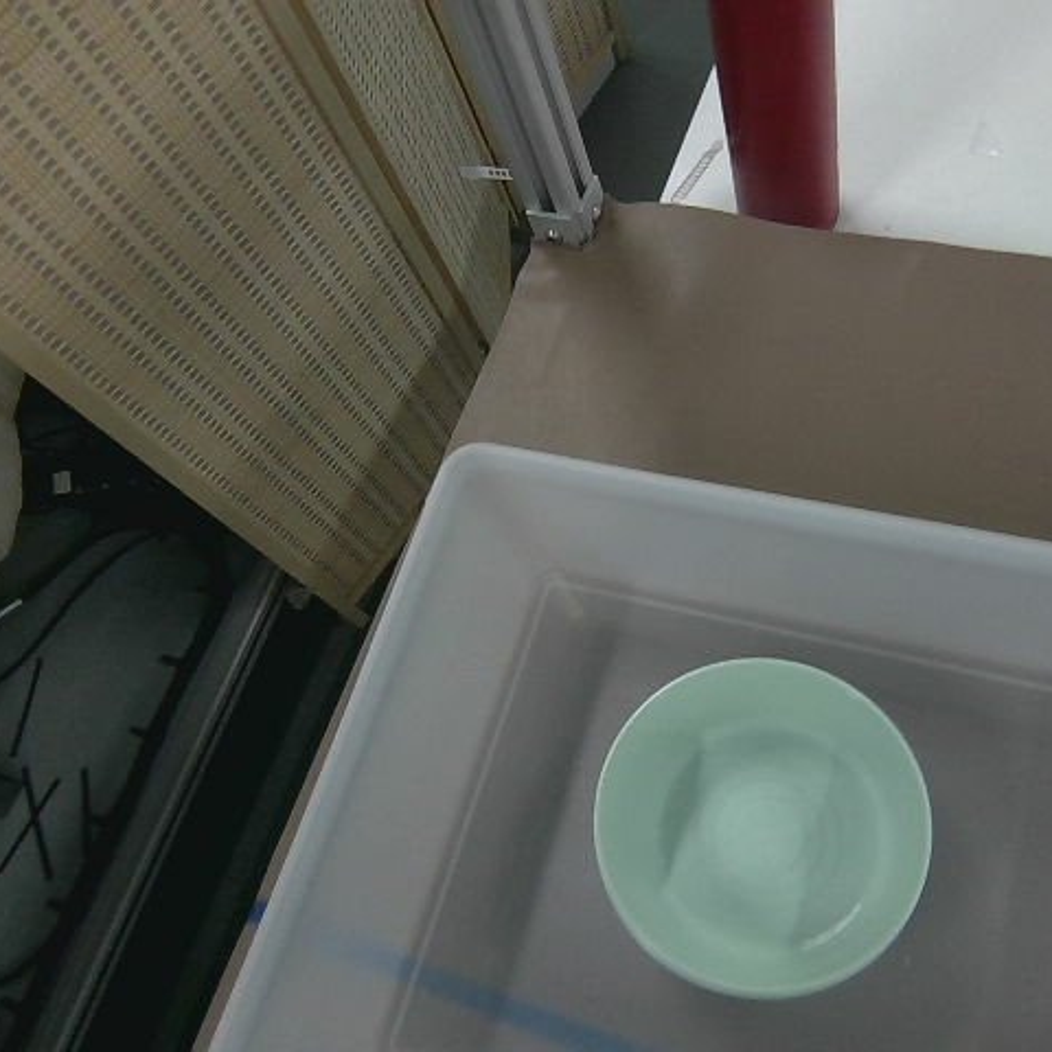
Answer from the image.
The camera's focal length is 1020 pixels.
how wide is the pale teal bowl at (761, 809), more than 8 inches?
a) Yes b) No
b)
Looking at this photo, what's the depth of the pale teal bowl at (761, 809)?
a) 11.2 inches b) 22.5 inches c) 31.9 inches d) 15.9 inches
d)
